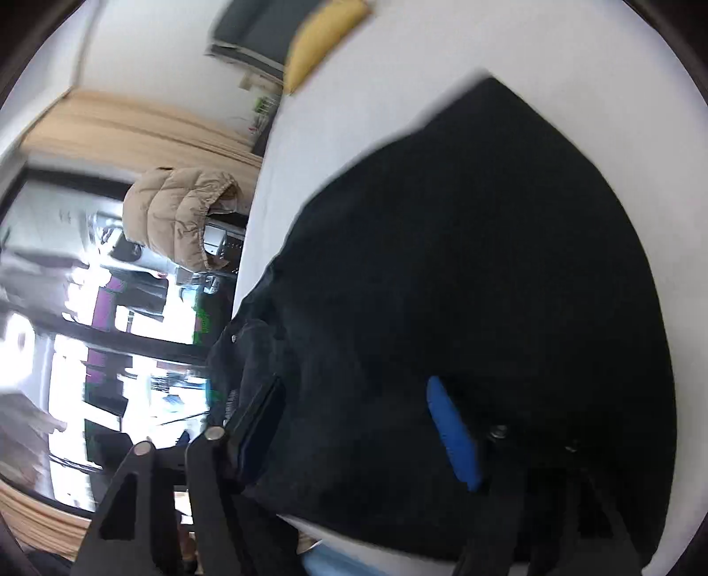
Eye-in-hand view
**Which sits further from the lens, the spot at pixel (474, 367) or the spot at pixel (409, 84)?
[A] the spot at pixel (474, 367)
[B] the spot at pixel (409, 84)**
B

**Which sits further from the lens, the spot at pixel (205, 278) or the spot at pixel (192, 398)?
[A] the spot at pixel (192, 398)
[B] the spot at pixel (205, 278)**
A

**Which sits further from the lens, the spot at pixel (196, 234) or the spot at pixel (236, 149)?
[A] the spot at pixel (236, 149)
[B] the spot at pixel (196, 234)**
A

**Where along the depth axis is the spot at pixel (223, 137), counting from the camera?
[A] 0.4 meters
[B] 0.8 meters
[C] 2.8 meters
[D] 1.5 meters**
D

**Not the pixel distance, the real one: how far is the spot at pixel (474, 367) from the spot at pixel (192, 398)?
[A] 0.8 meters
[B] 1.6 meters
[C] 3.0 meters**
C

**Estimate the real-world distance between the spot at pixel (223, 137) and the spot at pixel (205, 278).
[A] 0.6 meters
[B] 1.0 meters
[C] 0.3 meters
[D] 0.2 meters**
B

